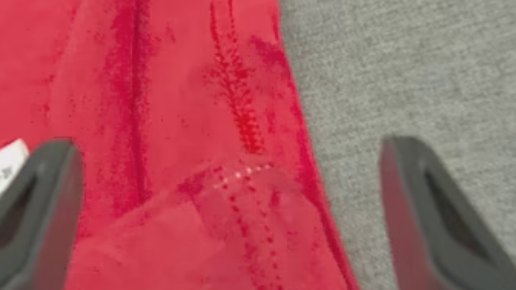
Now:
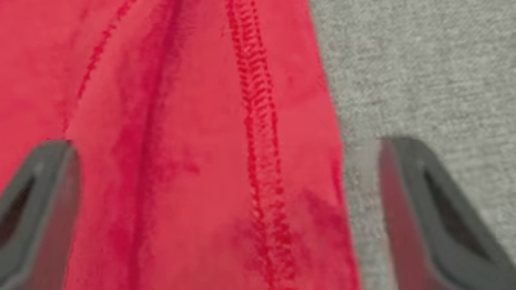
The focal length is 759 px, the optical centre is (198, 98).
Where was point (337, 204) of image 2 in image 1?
[278, 49]
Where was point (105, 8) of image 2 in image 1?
out of view
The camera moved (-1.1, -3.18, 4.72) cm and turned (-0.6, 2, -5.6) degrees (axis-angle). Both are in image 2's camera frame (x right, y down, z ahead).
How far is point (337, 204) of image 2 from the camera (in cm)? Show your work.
Same point in image 1: (278, 49)
Lens distortion: small
Without the rotation = (278, 49) rotated by (0.6, -2, 5.6) degrees = (256, 48)
Disparity in y = 48 - 204 = -156 px
Pixels from centre = 48 - 98 = -50 px
Depth = (focal length * move down - pixels from centre * move ahead) / disparity = (759 * (-3.18) - (-50) * 4.72) / (-156) = (-2413.62 - (-236)) / (-156) = -2177.62 / (-156) = 14.0 cm
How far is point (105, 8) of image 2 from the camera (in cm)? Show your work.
Same point in image 1: out of view, so can't triangulate
Depth by eye: about 17.5 cm
